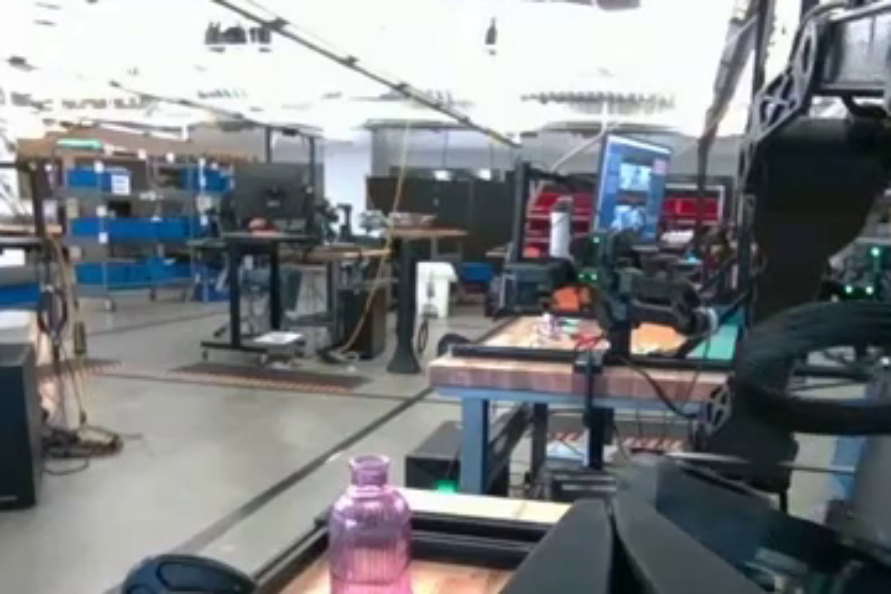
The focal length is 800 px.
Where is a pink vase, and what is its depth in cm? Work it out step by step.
Position in the image: (370, 516)
Opposite edges: (330, 546), (409, 546)
Span in pixels = 409 - 330 = 79 px
Physical span ≈ 5.9 cm
Depth = focal length · physical span / span in pixels = 800 · 5.9 / 79 = 59.7 cm
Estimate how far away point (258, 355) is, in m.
5.80
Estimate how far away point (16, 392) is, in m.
3.25
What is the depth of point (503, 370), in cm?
180.1
